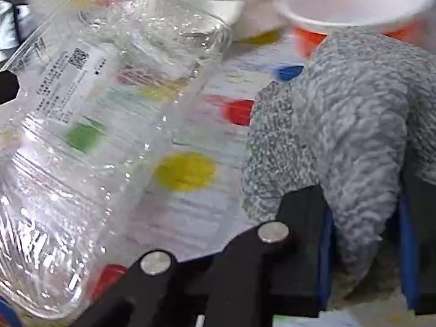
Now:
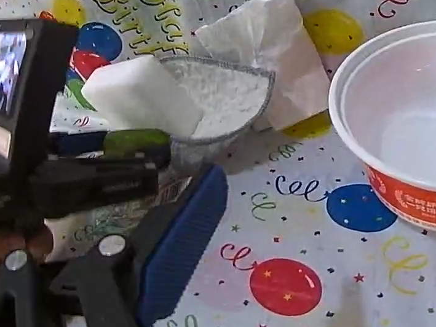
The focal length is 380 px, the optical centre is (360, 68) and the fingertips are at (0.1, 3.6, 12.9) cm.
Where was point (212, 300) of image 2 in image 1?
[198, 122]
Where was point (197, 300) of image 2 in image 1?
[189, 123]
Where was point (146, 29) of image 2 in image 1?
out of view
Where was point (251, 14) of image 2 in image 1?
out of view
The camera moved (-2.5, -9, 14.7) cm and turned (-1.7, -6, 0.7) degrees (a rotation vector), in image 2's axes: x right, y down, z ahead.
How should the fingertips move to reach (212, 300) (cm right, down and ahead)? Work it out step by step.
In image 1: (198, 122)
Lens distortion: too large to triangulate
Depth by eye ≈ 17.1 cm
Right of the camera ≈ -8.3 cm
Down from the camera ≈ 12.9 cm
Offset = (right, down, depth) − fingertips = (-8.3, 12.9, 17.1) − (0.1, 3.6, 12.9) = (-8.4, 9.3, 4.2) cm
Between the fingers? no
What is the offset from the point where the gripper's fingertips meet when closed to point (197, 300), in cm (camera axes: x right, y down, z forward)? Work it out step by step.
In image 1: (189, 123)
Lens distortion: too large to triangulate
Depth by eye ≈ 17.0 cm
Right of the camera ≈ -9.2 cm
Down from the camera ≈ 13.1 cm
Offset = (right, down, depth) − fingertips = (-9.2, 13.1, 17.0) − (0.1, 3.6, 12.9) = (-9.3, 9.5, 4.1) cm
Between the fingers? no
